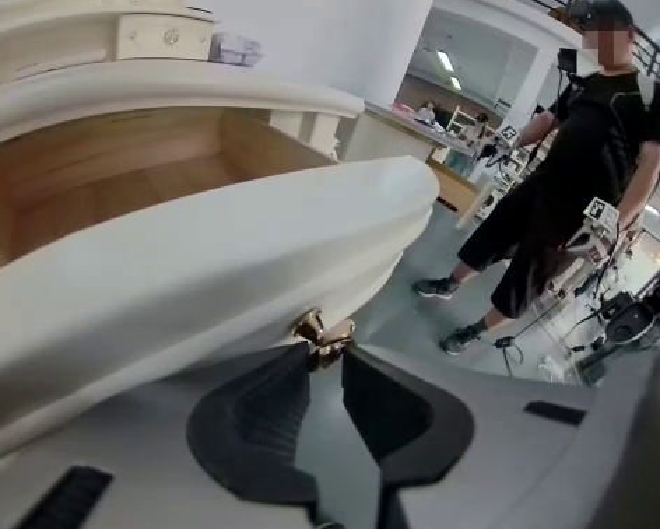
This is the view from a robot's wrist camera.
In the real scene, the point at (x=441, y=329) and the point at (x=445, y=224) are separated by 151 cm, point to point.
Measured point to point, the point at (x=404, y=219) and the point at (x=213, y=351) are 11 cm apart.
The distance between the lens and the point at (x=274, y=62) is 46 cm.
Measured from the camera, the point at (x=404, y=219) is 10 cm away.
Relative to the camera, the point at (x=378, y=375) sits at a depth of 8 cm.
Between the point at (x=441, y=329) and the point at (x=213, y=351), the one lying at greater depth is the point at (x=441, y=329).
